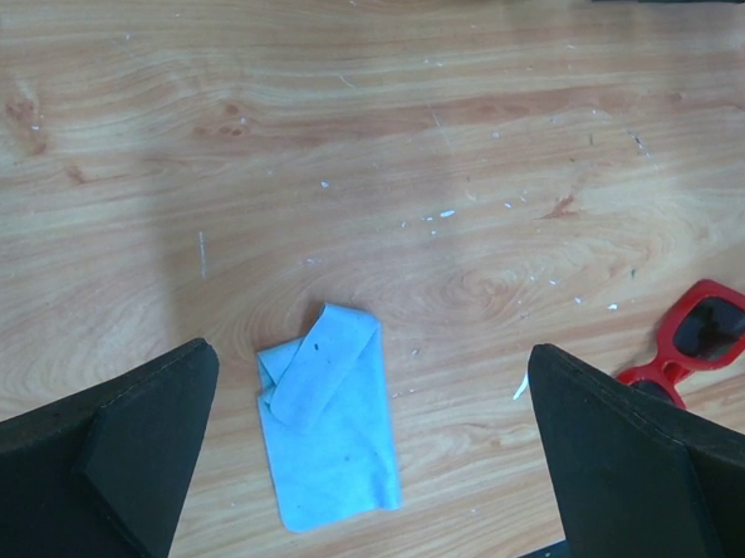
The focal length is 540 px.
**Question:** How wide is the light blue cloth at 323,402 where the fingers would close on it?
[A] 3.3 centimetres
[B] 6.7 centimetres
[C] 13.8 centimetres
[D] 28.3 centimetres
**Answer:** B

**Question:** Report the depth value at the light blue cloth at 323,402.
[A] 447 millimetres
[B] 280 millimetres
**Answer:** B

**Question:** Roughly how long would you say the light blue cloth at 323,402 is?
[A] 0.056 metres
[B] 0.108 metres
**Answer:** B

